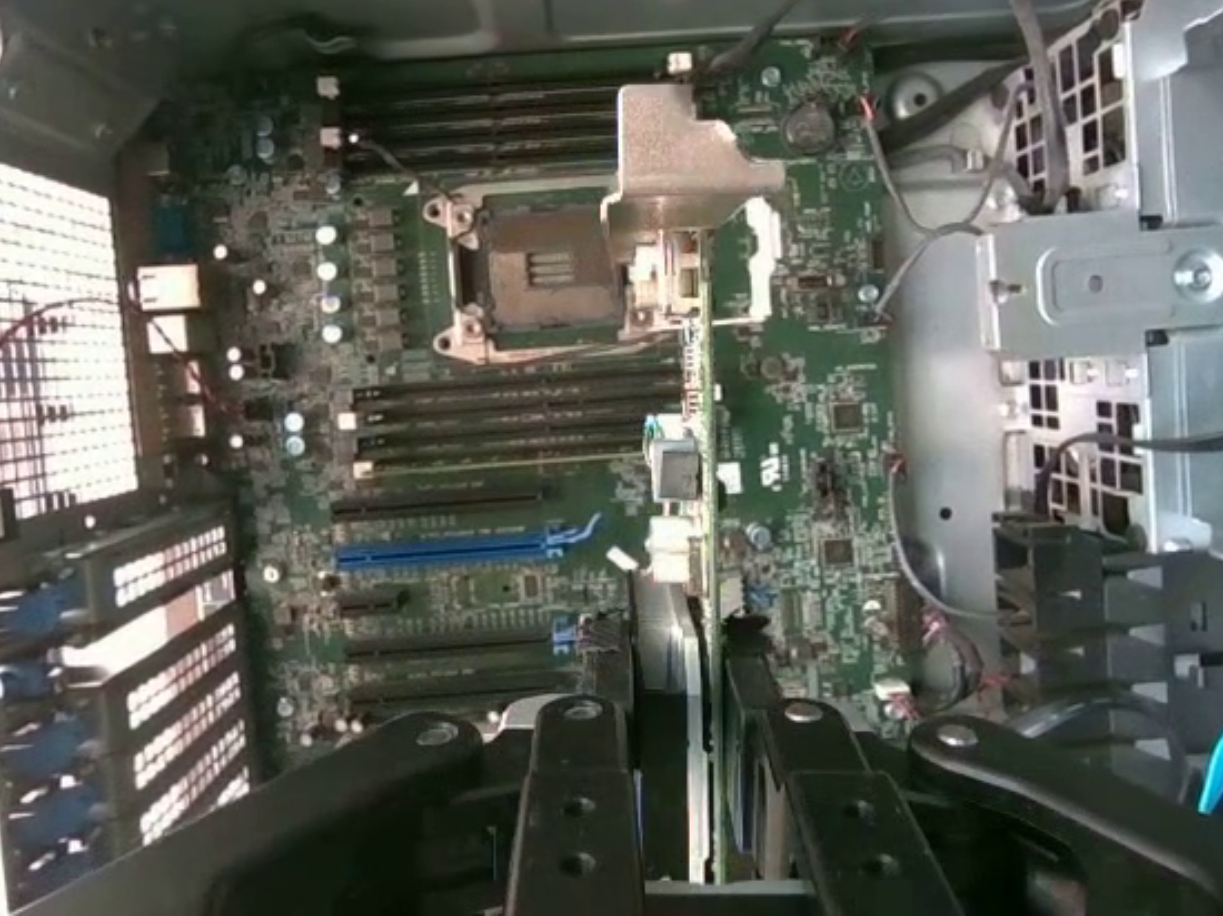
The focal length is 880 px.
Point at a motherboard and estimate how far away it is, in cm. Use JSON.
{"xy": [490, 416], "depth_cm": 37.2}
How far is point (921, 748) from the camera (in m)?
0.098
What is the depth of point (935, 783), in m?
0.095
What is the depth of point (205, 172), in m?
0.369
